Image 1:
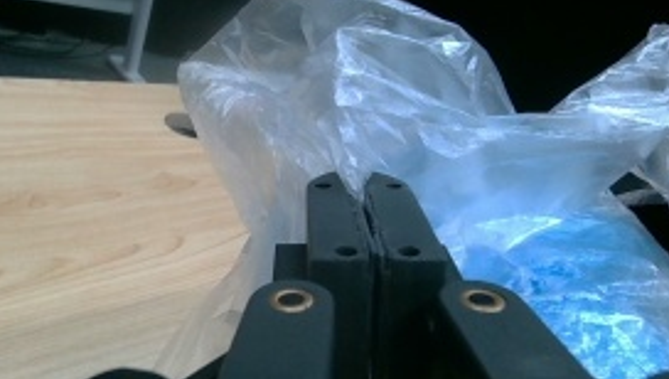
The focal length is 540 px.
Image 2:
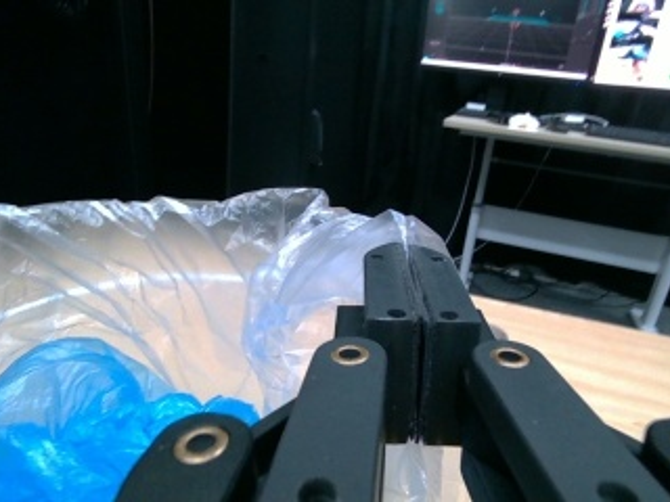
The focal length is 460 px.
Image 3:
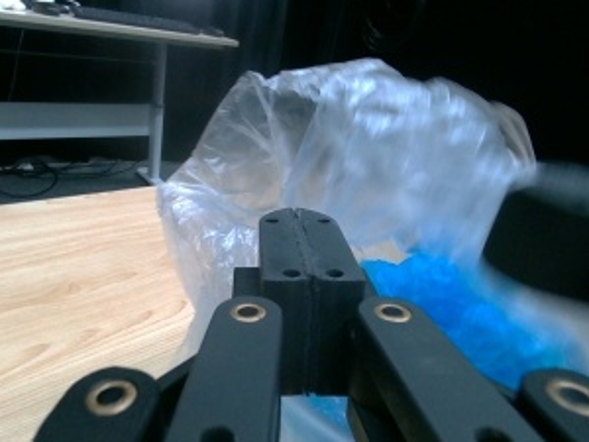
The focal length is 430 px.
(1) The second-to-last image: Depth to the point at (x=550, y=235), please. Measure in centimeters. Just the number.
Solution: 171.5
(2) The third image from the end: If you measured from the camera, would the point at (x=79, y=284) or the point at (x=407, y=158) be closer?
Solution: point at (x=407, y=158)
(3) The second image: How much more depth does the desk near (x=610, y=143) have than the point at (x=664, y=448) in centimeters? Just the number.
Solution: 120.7
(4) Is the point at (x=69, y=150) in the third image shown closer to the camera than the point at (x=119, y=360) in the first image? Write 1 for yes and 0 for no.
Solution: 0
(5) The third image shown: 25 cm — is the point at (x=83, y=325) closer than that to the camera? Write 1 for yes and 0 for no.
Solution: 0
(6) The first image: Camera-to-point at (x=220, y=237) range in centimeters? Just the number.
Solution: 38.9
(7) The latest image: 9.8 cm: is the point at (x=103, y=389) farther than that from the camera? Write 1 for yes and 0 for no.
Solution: 0
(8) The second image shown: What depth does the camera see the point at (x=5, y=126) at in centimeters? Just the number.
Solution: 124.1
